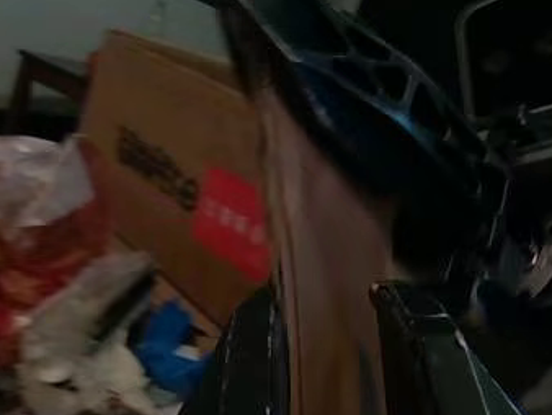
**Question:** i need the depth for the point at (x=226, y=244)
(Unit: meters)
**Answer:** 0.484 m

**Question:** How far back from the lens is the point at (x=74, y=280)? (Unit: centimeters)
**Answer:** 30.5 cm

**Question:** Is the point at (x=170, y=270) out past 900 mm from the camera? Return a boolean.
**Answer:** False

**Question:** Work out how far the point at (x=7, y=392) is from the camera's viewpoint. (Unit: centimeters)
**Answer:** 32.6 cm

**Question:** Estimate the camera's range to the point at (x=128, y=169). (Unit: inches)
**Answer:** 21.6 in

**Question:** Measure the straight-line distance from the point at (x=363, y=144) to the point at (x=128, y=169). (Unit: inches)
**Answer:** 17.9 in

